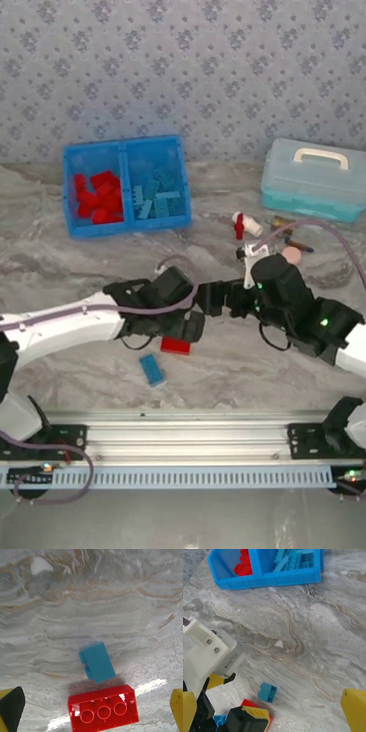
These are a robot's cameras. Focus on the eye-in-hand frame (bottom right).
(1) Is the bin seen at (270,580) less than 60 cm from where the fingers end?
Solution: Yes.
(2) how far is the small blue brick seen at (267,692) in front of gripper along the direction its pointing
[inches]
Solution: 5.3
